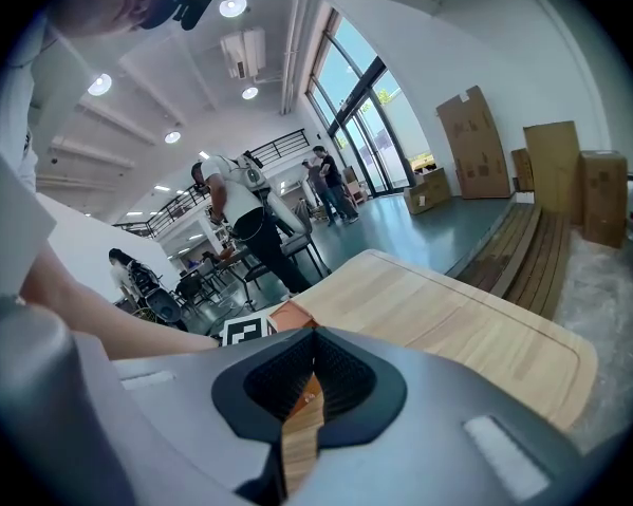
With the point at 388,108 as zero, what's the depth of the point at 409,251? -3.1 feet.
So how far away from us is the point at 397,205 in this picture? 9.0 feet.
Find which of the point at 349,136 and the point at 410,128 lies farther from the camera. The point at 349,136.
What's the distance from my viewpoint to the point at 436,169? 5.8 feet.
